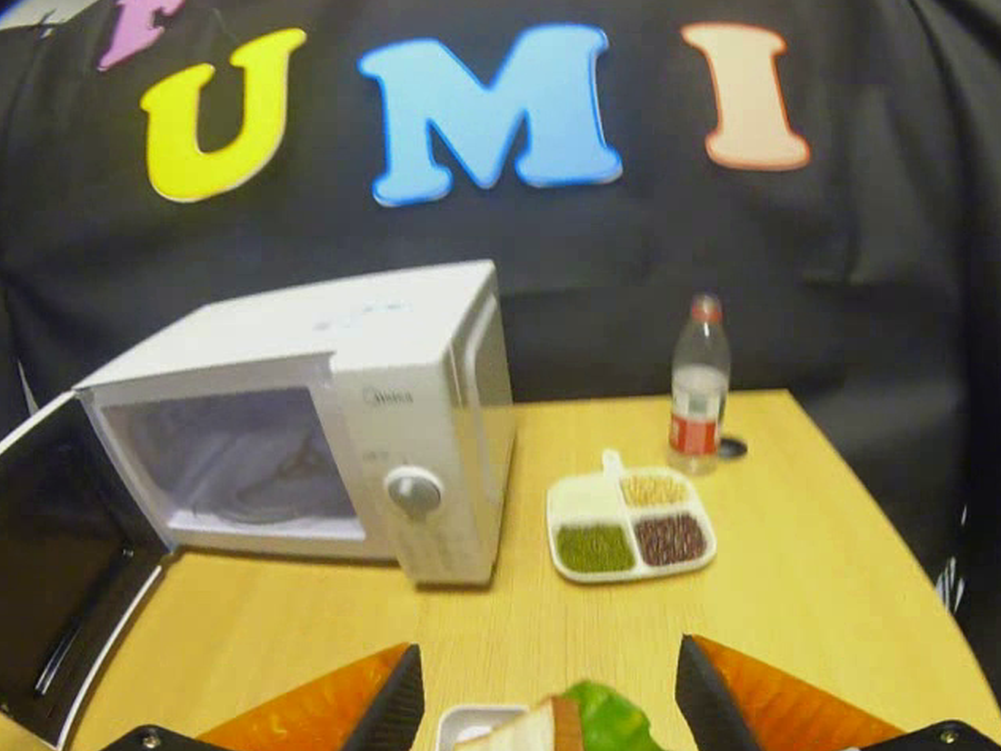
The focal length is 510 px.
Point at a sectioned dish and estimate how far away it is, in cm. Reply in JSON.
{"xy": [631, 526], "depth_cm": 48.0}
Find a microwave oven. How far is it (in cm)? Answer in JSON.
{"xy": [414, 379], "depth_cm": 32.1}
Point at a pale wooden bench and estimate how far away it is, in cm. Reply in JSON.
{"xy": [794, 569], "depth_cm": 41.5}
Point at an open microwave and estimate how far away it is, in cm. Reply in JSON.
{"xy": [319, 411], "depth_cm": 34.9}
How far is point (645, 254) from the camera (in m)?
0.646
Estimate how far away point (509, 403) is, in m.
0.610
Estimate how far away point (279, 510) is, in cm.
48.0
